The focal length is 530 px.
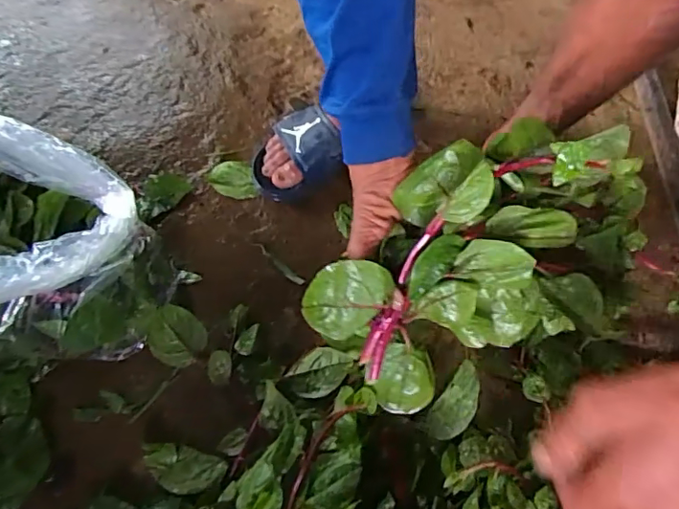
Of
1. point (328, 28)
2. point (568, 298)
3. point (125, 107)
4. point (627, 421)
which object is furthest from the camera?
point (125, 107)

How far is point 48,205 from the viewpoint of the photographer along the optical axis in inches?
23.37

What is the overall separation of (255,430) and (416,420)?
7.10 inches

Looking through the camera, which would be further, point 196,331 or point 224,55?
point 224,55

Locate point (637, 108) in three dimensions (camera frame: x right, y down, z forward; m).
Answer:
(0.460, -0.226, 0.823)

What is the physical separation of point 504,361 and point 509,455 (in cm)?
14.6

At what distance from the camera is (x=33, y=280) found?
48.0 centimetres

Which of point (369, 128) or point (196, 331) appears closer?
point (369, 128)

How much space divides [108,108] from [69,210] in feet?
0.945

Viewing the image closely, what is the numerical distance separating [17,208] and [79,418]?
0.259 metres

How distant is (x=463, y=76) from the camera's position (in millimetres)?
884

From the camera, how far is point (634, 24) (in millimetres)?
457

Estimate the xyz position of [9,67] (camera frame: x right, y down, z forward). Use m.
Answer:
(-0.557, -0.315, 0.899)

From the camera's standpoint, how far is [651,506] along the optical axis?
0.300 metres

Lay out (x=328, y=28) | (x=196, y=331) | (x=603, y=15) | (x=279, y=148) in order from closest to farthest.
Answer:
1. (x=328, y=28)
2. (x=603, y=15)
3. (x=196, y=331)
4. (x=279, y=148)

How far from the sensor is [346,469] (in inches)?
20.66

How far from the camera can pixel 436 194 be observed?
455mm

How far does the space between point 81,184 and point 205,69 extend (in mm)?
393

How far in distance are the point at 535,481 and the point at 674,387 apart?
8.80 inches

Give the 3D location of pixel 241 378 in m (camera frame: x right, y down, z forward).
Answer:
(-0.118, 0.149, 0.643)

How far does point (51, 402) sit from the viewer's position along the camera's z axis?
24.62 inches

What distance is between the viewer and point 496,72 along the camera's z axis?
86.5cm

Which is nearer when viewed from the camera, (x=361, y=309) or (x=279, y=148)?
(x=361, y=309)
